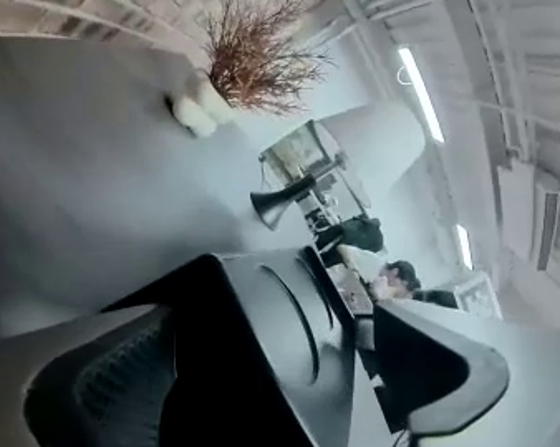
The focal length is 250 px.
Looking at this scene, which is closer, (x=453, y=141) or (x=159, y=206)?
(x=159, y=206)

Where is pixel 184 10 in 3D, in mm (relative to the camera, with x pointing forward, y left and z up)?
(543, 286, 621)

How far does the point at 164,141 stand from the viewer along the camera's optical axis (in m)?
0.299

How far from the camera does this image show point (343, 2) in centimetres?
221.4

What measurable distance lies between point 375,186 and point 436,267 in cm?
469.2

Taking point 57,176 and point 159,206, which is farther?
point 159,206

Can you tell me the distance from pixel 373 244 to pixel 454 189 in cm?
213.9

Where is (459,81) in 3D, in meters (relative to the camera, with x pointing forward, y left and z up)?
(2.031, -1.927, 1.403)

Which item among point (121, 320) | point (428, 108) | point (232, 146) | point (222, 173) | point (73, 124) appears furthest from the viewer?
point (428, 108)

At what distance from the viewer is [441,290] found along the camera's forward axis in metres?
0.280

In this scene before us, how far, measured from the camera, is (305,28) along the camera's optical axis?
273.7cm

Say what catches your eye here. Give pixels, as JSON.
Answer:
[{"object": "tray", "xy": [252, 413]}]

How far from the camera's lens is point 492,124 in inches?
78.84

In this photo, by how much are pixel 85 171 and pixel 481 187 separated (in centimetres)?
380.5

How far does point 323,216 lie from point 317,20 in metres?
2.785

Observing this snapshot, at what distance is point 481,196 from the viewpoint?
2834 mm

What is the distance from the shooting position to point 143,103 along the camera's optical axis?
287 mm

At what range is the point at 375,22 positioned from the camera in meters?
2.383
